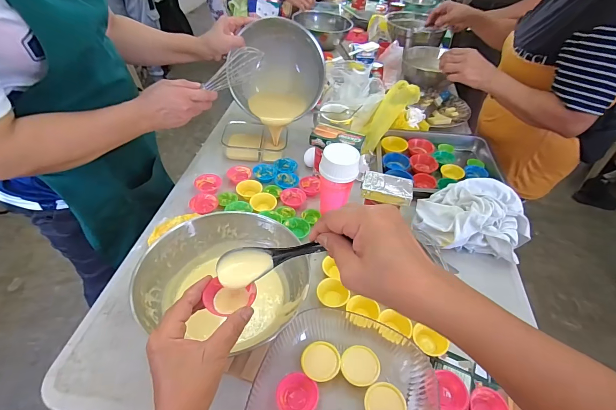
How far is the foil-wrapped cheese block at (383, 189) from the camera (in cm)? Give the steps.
Edge pixels: (361, 185), (412, 194)
Actual size ≈ 10.0 cm
Size in the image = √((412 - 361)² + (194 - 185)²) = 52 px
Focal length ≈ 320 px
Distance = focal length · actual size / size in the image = 320 · 10.0 / 52 = 61.5 cm
